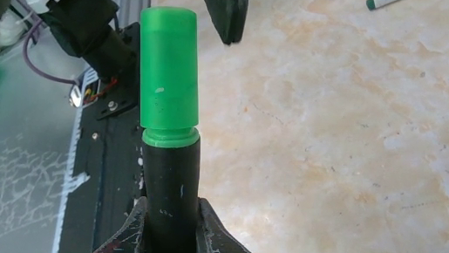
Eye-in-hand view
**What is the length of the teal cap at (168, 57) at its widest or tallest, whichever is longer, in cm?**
3.4

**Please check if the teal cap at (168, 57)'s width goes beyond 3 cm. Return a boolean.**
False

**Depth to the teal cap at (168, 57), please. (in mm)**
93

